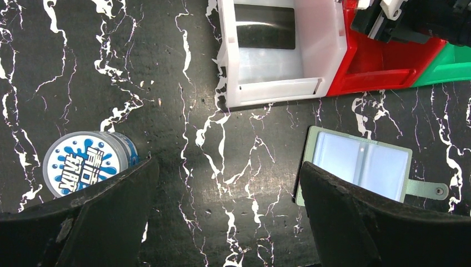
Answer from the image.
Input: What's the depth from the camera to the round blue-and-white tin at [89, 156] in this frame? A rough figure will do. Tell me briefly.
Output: Looks like 21 centimeters.
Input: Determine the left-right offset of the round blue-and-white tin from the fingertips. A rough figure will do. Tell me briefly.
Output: 12 centimeters to the left, more or less.
